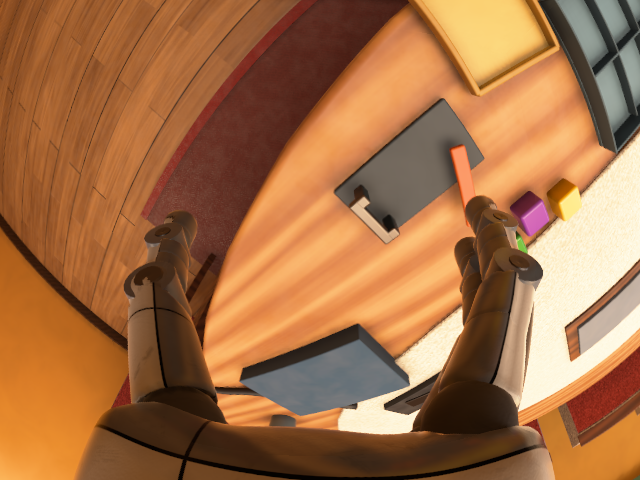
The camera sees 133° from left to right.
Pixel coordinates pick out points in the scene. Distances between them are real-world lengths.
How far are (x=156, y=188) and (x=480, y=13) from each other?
47.75 inches

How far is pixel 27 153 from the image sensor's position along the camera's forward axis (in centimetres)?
93.9

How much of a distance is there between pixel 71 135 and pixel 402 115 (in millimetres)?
1547

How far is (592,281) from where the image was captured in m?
0.282

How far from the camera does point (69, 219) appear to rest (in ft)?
3.850

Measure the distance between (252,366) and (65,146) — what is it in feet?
4.899

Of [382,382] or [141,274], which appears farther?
[382,382]

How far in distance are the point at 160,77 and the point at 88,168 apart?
64.2cm

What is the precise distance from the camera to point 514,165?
0.220 metres

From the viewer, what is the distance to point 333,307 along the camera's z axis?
1.080ft

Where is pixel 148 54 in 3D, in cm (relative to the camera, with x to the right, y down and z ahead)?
(-66.4, -71.9, 74.9)

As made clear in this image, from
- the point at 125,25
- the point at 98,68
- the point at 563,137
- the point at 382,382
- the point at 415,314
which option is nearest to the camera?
the point at 563,137

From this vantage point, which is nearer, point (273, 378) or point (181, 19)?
point (273, 378)

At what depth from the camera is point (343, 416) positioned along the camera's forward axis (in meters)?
0.497

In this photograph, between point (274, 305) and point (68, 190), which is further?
point (68, 190)

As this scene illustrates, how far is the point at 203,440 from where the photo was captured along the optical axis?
0.097 ft

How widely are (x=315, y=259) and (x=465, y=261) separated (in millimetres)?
192

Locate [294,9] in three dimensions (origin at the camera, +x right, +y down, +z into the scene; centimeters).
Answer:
(-8.2, -73.9, 66.3)

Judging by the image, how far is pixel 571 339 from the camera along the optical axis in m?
0.350

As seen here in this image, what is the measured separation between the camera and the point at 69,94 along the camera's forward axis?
0.796m

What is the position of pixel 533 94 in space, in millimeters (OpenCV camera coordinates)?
(203, -138, 180)

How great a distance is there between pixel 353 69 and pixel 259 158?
2.680 feet

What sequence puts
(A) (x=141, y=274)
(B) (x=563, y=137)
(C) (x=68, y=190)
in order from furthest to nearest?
(C) (x=68, y=190), (B) (x=563, y=137), (A) (x=141, y=274)
